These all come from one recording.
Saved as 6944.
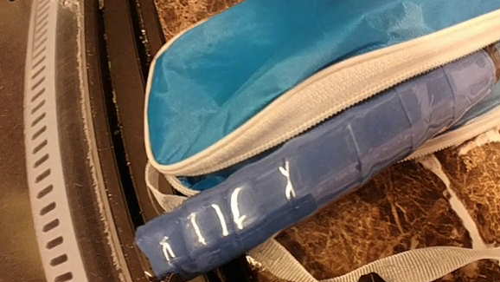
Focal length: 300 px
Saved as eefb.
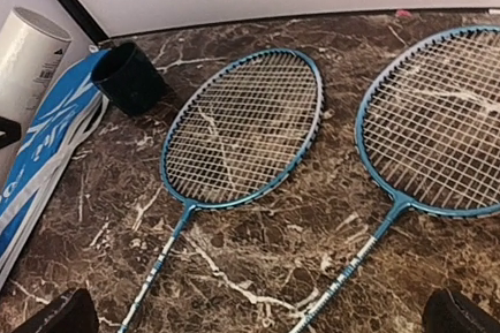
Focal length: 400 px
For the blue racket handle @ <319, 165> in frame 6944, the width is 23mm.
